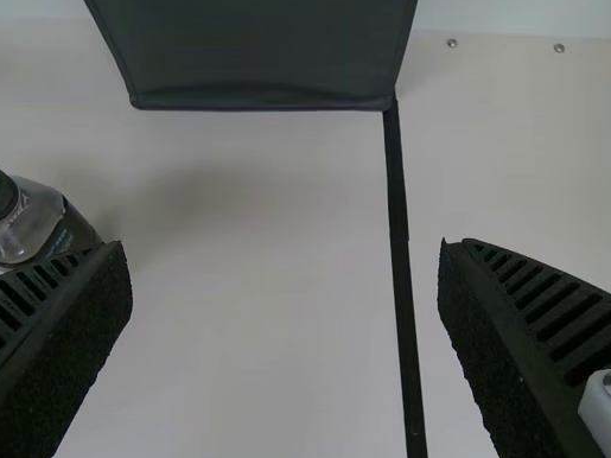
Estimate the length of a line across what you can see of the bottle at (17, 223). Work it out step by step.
Physical size: about 6.4 cm
Endpoints: (1, 267), (34, 181)
Size in pixels = sqrt((34 - 1)^2 + (267 - 181)^2) = 92 px
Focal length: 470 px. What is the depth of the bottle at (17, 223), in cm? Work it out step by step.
Distance = focal length * physical size / size in pixels = 470 * 6.4 / 92 = 32.7 cm
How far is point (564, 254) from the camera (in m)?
0.47
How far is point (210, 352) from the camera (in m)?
0.42
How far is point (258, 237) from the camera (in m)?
0.47
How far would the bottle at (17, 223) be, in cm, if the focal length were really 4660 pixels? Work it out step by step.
Distance = focal length * physical size / size in pixels = 4660 * 6.4 / 92 = 324.2 cm
